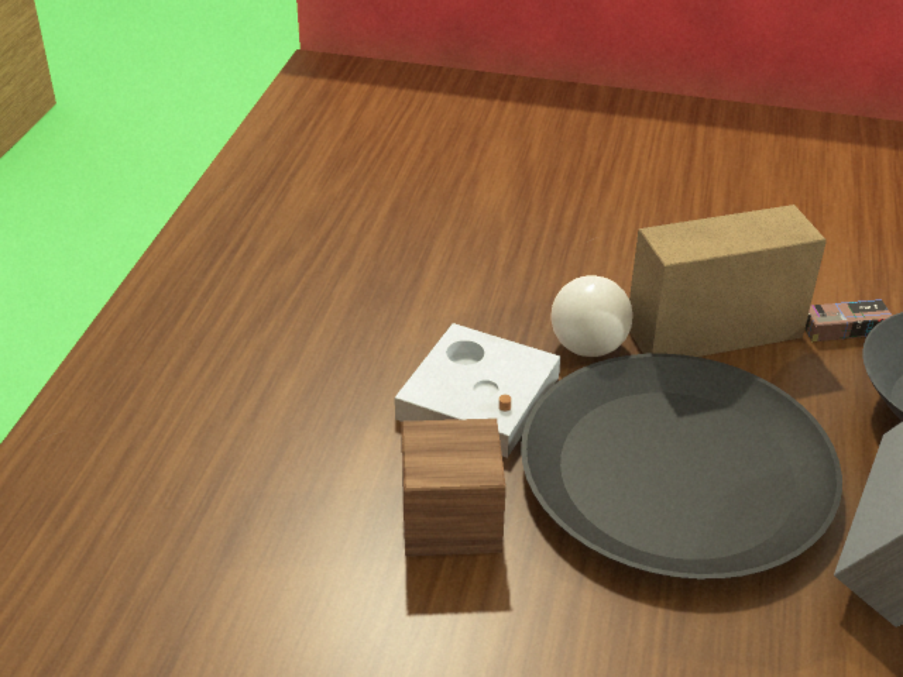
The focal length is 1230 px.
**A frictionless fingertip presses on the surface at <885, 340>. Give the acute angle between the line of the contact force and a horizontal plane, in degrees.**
36

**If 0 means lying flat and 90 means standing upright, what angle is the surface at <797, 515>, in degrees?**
27

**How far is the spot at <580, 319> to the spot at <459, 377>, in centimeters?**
9.2

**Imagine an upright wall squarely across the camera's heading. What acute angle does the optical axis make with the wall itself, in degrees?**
51

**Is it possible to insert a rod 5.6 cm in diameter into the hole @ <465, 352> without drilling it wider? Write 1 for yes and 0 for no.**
0

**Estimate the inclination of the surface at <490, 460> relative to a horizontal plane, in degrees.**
0

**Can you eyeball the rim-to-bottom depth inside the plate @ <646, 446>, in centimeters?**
1.3

